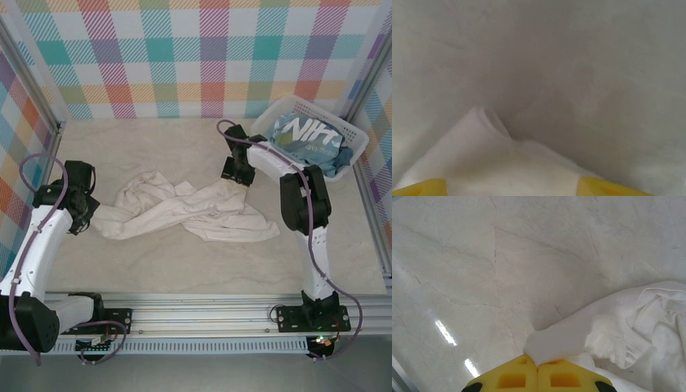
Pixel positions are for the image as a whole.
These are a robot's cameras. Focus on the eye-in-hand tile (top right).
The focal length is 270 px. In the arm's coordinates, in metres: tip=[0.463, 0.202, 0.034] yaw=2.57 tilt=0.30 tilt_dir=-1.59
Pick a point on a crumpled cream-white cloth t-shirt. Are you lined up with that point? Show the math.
Crumpled cream-white cloth t-shirt: pixel (496, 155)
Where the gripper would land: (516, 170)
Gap right in the image ≈ -0.008 m
Gap up in the image ≈ 0.007 m
Image right, in the arm's axes = (cos(yaw), sin(yaw)) = (cos(2.57), sin(2.57)) = (-0.841, 0.541)
Image up, in the arm's axes = (-sin(yaw), cos(yaw)) = (-0.541, -0.841)
Move = gap right × image right + gap up × image up = -0.008 × (-0.841, 0.541) + 0.007 × (-0.541, -0.841) = (0.003, -0.010) m
Goal = tip + move = (0.463, 0.202) + (0.003, -0.010) = (0.466, 0.192) m
Length of the move = √(0.003² + (-0.010)²) = 0.010 m
Lined up (within 0.02 m)? 0.010 < 0.02, so yes
